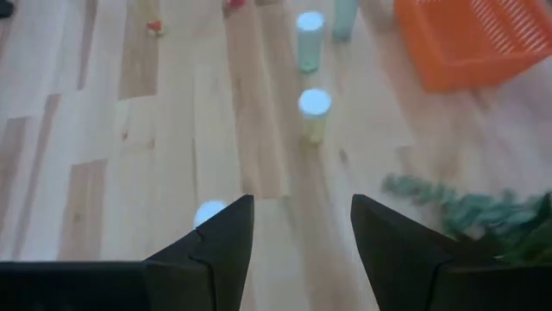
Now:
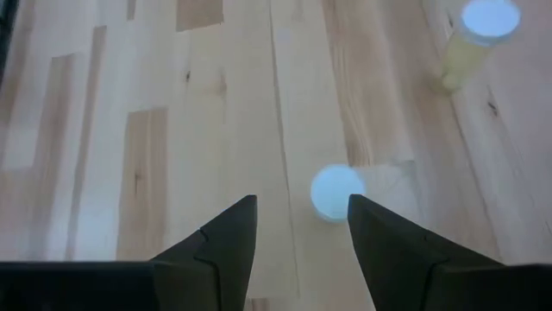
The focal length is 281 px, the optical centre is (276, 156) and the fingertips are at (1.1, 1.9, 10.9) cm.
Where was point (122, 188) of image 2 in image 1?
[63, 228]
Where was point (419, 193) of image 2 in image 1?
[292, 220]
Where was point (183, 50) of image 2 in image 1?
[122, 116]
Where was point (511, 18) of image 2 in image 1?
[325, 102]
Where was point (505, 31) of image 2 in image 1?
[322, 111]
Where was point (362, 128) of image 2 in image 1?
[255, 172]
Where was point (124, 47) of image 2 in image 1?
[73, 112]
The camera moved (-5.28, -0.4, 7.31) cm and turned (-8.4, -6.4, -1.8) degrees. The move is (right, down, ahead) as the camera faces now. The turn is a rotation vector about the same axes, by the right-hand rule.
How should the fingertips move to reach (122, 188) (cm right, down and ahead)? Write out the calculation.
In image 1: (63, 228)
Lens distortion: small
Without the rotation = (63, 228) rotated by (8.4, 6.4, 1.8) degrees = (112, 176)
Parallax in y = 176 − 188 = -12 px
Pixels from centre = 176 − 156 = 20 px
Depth = (focal length × move down − pixels from centre × move ahead) / parallax = (281 × (-0.4) − 20 × 7.31) / (-12) = (-112.4 − 146.2) / (-12) = -258.6 / (-12) = 21.6 cm
Right of the camera = (x − centre x) × depth / focal length = (122 − 276) × 21.6 / 281 = -11.8 cm
Down from the camera = (y − centre y) × depth / focal length = (188 − 156) × 21.6 / 281 = 2.5 cm
Offset = (right, down, depth) − fingertips = (-11.8, 2.5, 21.6) − (1.1, 1.9, 10.9) = (-12.9, 0.6, 10.7) cm
Would the fingertips close on that exact spot? no
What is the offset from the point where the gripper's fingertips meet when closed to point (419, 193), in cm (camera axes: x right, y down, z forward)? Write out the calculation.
In image 1: (292, 220)
Lens distortion: small
Without the rotation = (292, 220) rotated by (8.4, 6.4, 1.8) degrees = (322, 179)
Parallax in x = 322 − 419 = -97 px
Pixels from centre = 322 − 276 = 46 px
Depth = (focal length × move right − pixels from centre × move ahead) / parallax = (281 × (-5.28) − 46 × 7.31) / (-97) = (-1483.68 − 336.26) / (-97) = -1819.94 / (-97) = 18.8 cm
Right of the camera = (x − centre x) × depth / focal length = (419 − 276) × 18.8 / 281 = 9.6 cm
Down from the camera = (y − centre y) × depth / focal length = (193 − 156) × 18.8 / 281 = 2.5 cm
Offset = (right, down, depth) − fingertips = (9.6, 2.5, 18.8) − (1.1, 1.9, 10.9) = (8.5, 0.6, 7.9) cm
Would the fingertips close on that exact spot? no
